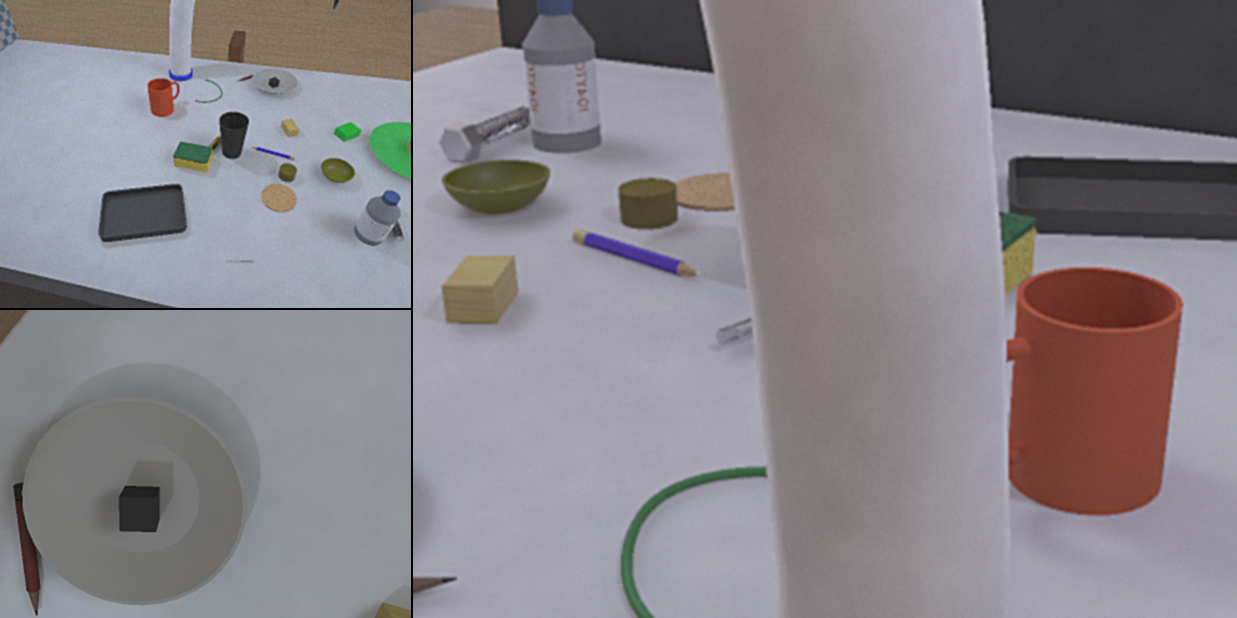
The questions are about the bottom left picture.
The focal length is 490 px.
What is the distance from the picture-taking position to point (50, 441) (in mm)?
346

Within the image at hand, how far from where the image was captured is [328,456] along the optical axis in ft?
1.208

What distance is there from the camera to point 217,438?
341 millimetres

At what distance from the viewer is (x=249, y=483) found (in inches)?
14.77

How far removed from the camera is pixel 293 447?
367mm

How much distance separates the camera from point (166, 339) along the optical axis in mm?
348
